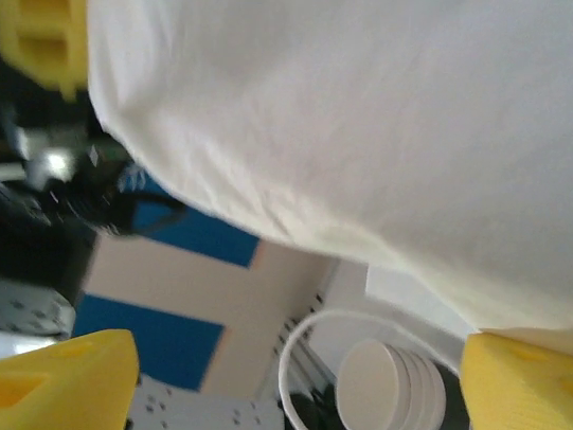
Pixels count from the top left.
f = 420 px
Input: Given the spot at (59, 192) and the spot at (538, 283), return the one closer to the camera.
Output: the spot at (538, 283)
Input: Given the spot at (56, 210) and the spot at (190, 217), return the one closer to the camera.
Output: the spot at (56, 210)
Input: Report the depth value at the spot at (346, 293).
Output: 29.2 inches
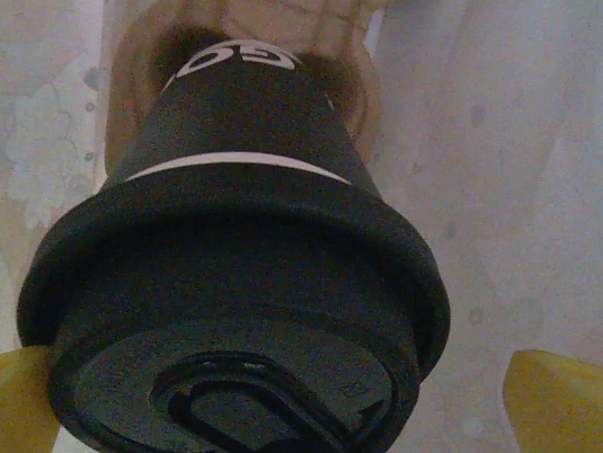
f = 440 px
Input: Given the takeout coffee at pixel (239, 280) and the spot at (61, 25), return the one closer to the camera.
Output: the takeout coffee at pixel (239, 280)
Input: Given the spot at (496, 220) and the spot at (171, 397), return the one closer to the camera.
Output: the spot at (171, 397)
Input: Report the depth value at the spot at (94, 269).
Output: 3.1 inches
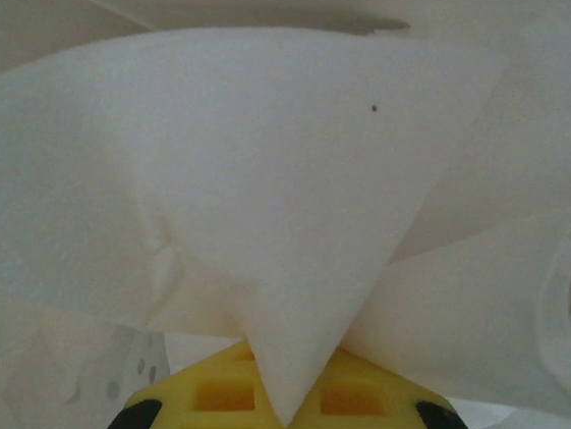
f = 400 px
Input: Report the depth value at the thin white paper napkin at pixel (294, 222).
Output: 1.9 inches
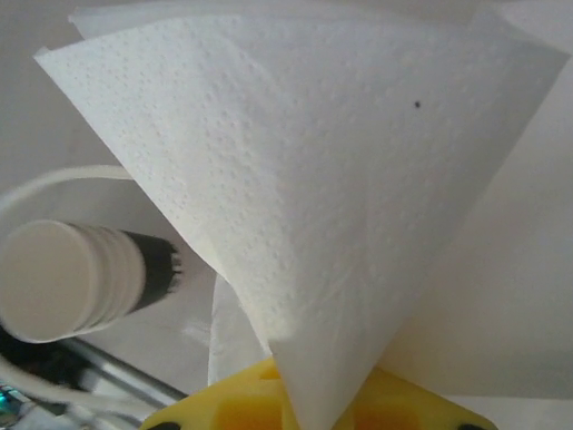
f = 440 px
Input: Report the depth value at the napkin at pixel (325, 196).
Output: 2.5 inches
